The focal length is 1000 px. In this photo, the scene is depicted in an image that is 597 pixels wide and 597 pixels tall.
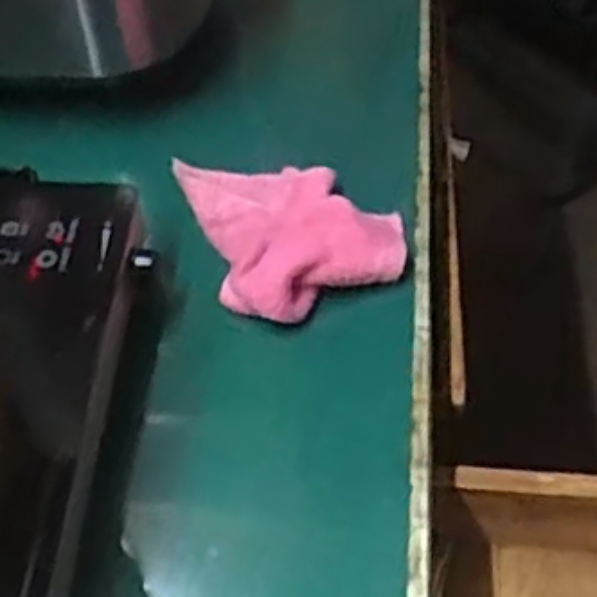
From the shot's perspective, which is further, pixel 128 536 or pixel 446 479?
pixel 446 479

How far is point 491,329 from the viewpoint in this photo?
1.50 metres

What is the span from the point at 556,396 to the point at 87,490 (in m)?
1.01

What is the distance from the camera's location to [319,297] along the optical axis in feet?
2.43

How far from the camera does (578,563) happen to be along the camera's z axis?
80.1 cm

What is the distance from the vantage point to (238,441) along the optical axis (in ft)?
2.26

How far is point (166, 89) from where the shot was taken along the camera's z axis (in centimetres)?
88.7

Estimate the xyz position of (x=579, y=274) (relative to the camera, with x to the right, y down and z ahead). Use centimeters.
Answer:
(44.4, -4.0, 161.7)

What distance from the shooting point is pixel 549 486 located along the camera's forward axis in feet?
2.38

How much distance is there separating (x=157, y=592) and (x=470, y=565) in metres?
0.28

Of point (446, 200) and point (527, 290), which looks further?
point (527, 290)

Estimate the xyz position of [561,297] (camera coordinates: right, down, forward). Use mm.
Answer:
(404, -2, 1571)

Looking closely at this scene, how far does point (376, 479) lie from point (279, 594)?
10.4 centimetres

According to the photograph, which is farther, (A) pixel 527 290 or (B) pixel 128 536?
(A) pixel 527 290

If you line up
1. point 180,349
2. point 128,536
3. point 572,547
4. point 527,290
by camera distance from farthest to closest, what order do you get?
point 527,290
point 572,547
point 180,349
point 128,536

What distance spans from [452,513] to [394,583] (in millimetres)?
167

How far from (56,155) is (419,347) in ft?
1.41

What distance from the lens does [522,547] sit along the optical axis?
0.81 meters

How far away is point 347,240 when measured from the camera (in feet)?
2.45

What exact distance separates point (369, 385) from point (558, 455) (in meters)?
0.85

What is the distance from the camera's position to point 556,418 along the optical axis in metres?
1.49

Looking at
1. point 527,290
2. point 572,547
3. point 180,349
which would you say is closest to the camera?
point 180,349

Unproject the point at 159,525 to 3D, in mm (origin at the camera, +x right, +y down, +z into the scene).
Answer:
(-89, 145, 643)
